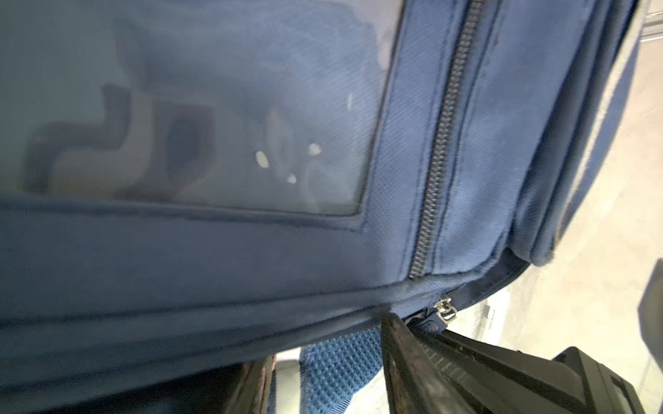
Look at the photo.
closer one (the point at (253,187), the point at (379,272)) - the point at (253,187)
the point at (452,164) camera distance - 0.08 meters
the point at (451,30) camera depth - 0.07 meters
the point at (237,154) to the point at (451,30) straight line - 0.07 meters
